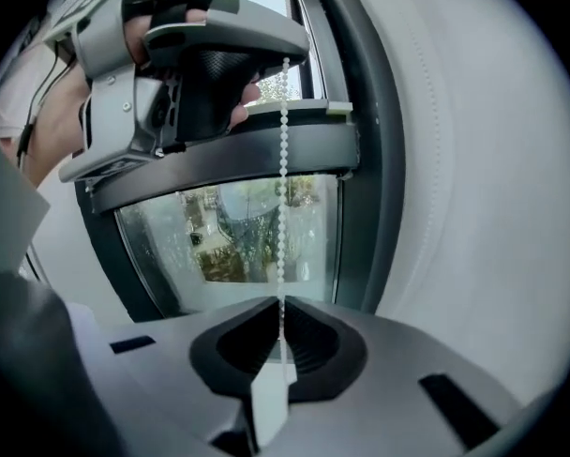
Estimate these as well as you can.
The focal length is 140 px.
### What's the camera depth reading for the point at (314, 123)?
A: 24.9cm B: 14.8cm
B: 14.8cm

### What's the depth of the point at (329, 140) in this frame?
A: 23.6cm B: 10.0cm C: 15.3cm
C: 15.3cm

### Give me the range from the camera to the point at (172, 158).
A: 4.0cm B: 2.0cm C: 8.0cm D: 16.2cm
D: 16.2cm

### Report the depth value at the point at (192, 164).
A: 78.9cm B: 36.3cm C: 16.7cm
C: 16.7cm

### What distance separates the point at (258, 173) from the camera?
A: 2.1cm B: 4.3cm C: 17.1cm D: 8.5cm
C: 17.1cm

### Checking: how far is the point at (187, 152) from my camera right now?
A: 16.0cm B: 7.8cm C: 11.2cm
A: 16.0cm

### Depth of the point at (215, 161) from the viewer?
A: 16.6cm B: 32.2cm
A: 16.6cm

